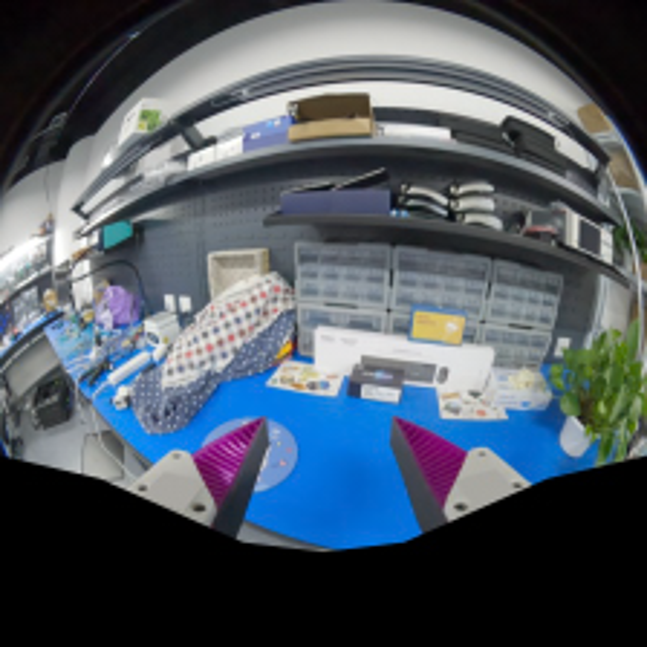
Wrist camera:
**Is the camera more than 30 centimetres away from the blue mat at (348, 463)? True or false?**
true

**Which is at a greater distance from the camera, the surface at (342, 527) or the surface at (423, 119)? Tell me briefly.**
The surface at (423, 119) sits farther back.

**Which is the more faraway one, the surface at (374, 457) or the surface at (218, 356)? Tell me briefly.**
the surface at (218, 356)

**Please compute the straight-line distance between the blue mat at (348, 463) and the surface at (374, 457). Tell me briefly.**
roughly 5.6 centimetres

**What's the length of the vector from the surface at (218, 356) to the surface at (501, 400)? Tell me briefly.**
Best guess: 81.1 centimetres.

